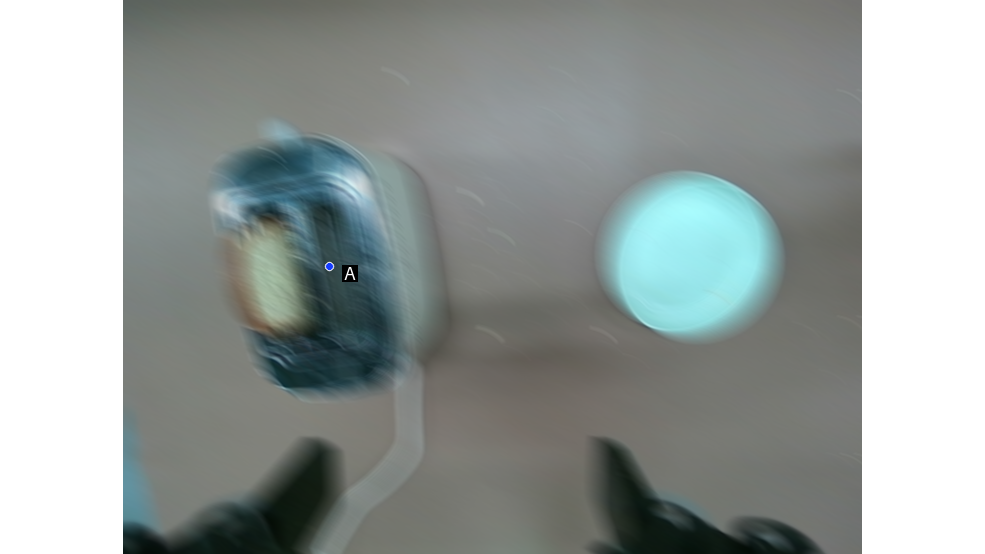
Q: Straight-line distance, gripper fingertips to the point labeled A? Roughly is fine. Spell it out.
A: Thirty-three centimetres.
